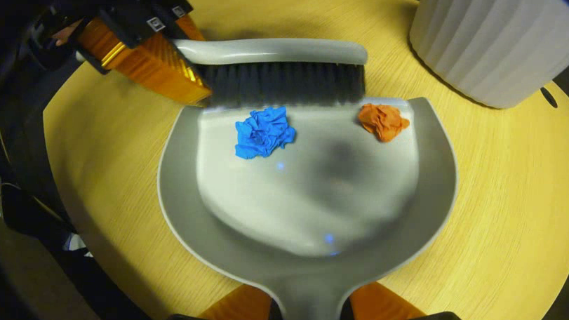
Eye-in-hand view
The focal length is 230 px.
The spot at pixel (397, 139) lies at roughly seventeen centimetres from the camera.
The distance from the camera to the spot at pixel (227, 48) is thirteen centimetres.
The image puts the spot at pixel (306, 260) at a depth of thirteen centimetres.
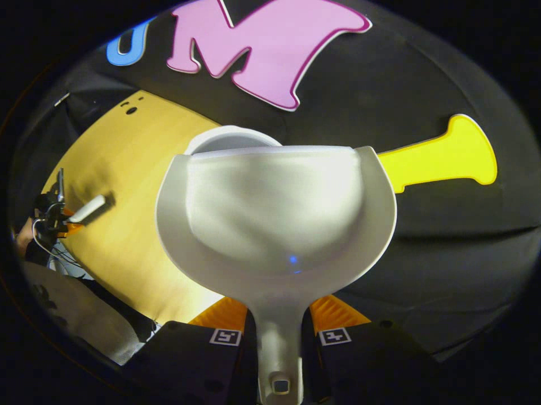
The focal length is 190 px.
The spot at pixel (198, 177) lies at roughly seventeen centimetres from the camera.
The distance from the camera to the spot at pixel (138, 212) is forty-five centimetres.
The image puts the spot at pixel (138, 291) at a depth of thirty-seven centimetres.
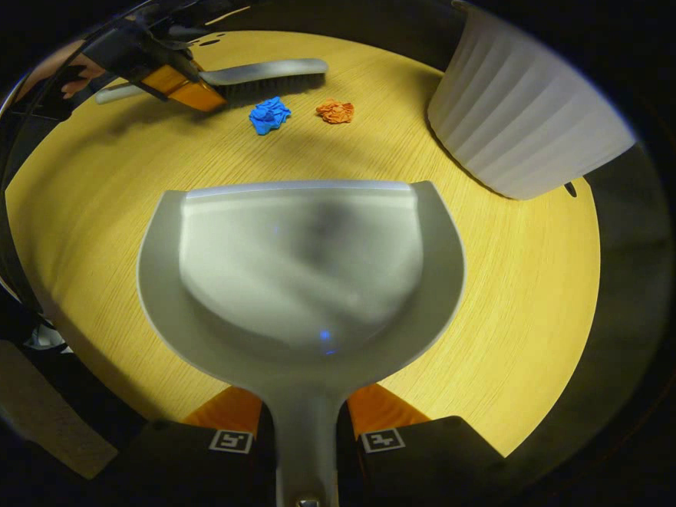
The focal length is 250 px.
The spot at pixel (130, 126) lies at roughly twenty centimetres from the camera.
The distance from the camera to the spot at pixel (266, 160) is twenty centimetres.
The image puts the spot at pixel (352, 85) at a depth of twenty-six centimetres.
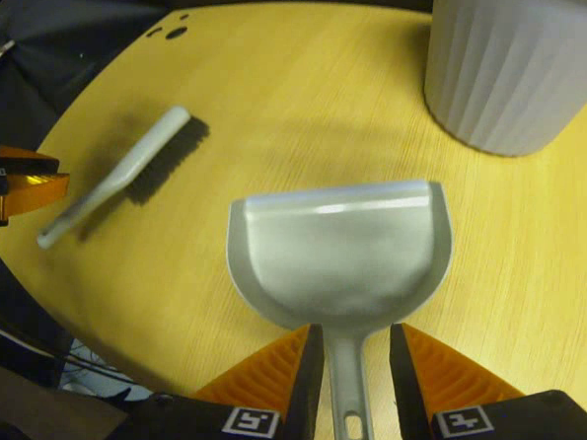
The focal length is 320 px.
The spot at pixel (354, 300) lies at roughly twenty-seven centimetres from the camera.
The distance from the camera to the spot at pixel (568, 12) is ten centimetres.
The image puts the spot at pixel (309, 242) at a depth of twenty-nine centimetres.
